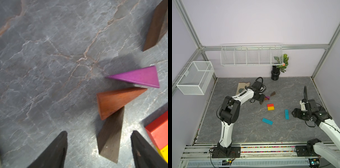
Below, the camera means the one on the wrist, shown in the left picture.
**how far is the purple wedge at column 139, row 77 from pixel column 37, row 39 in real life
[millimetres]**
137

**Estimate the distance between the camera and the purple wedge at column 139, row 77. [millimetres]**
101

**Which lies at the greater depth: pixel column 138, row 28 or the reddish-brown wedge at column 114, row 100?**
pixel column 138, row 28

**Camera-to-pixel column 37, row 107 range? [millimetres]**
137

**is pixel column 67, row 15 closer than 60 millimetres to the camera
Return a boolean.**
false

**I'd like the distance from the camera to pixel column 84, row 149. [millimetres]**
137

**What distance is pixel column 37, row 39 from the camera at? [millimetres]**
134

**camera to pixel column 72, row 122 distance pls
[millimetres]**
136

